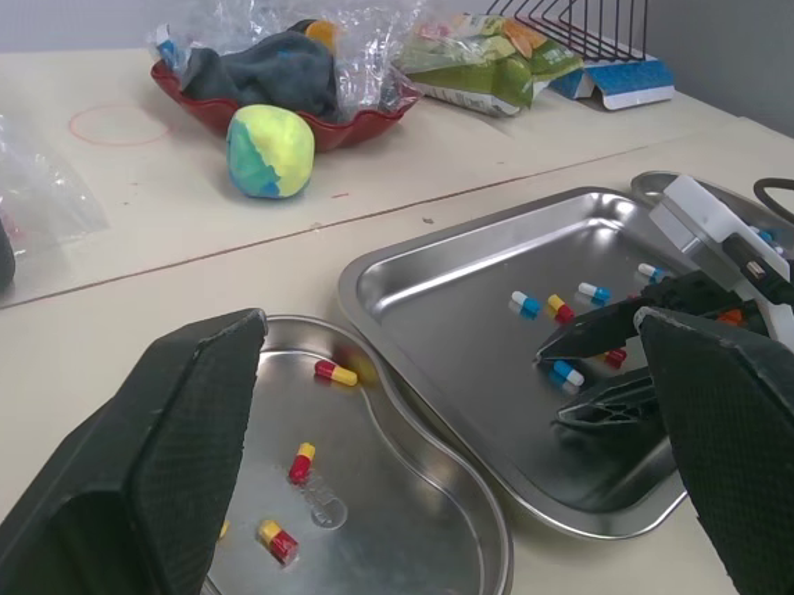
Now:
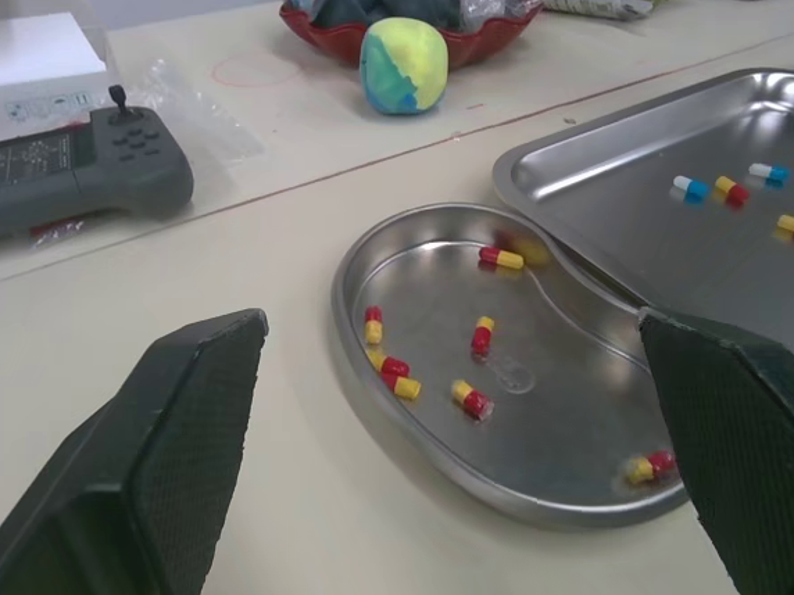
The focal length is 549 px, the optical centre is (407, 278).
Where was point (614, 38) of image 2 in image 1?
[482, 134]
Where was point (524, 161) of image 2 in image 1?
[371, 270]
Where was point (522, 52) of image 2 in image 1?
[397, 138]
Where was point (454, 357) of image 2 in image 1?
[268, 490]
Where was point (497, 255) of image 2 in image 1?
[332, 371]
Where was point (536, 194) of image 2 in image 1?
[380, 305]
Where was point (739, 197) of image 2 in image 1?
[565, 317]
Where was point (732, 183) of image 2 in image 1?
[561, 302]
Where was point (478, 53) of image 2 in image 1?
[350, 140]
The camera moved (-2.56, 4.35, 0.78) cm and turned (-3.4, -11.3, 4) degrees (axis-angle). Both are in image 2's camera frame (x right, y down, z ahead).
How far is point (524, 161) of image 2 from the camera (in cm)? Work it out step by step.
Same point in image 1: (371, 270)
Lens distortion: small
With the camera's turn undone = (371, 270) rotated by (3.4, 11.3, -4) degrees = (478, 236)
Shift in y = 236 - 161 = 75 px
Pixels from centre = 236 - 278 = -42 px
Depth = (focal length · move down - pixels from centre · move ahead) / shift = (549 · 4.35 - (-42) · 0.78) / 75 = (2388.15 - (-32.76)) / 75 = 2420.91 / 75 = 32.3 cm
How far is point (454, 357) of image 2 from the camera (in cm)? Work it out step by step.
Same point in image 1: (268, 490)
Lens distortion: small
With the camera's turn undone = (268, 490) rotated by (3.4, 11.3, -4) degrees = (394, 453)
Shift in y = 453 - 357 = 96 px
Pixels from centre = 453 - 278 = 175 px
Depth = (focal length · move down - pixels from centre · move ahead) / shift = (549 · 4.35 - 175 · 0.78) / 96 = (2388.15 - 136.5) / 96 = 2251.65 / 96 = 23.5 cm
